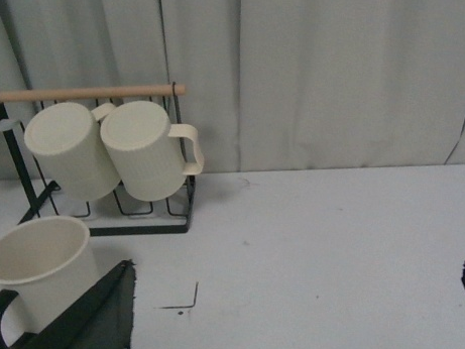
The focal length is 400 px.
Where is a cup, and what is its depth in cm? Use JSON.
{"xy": [139, 136], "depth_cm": 42.6}
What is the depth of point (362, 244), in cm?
49.8
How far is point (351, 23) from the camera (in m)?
0.516
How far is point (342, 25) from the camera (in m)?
0.517
